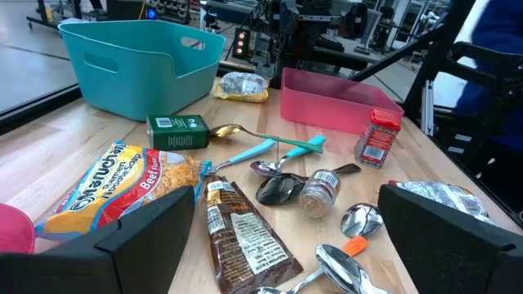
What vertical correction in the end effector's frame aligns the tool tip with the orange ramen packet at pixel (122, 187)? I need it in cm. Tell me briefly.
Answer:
Go 6.1cm down.
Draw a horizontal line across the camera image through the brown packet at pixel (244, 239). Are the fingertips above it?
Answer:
Yes.
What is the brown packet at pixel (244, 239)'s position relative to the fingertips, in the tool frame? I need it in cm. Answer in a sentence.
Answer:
Your fingertips get to the brown packet at pixel (244, 239) if you move the hand 2.9cm to the left, 11.5cm down and 11.5cm forward.
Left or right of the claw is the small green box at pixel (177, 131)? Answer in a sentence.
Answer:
The lateral correction needed for the small green box is to the left.
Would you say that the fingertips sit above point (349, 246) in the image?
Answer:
Yes.
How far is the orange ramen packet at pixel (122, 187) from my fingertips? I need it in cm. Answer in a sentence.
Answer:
The orange ramen packet at pixel (122, 187) lies roughly 19.5cm from the fingertips.
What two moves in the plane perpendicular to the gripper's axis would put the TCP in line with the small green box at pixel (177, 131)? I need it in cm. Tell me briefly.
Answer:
Shift 13.2cm to the left and 4.8cm down.
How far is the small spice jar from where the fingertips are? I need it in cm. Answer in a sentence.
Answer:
From the end effector fingertips to the small spice jar it is 20.2cm.
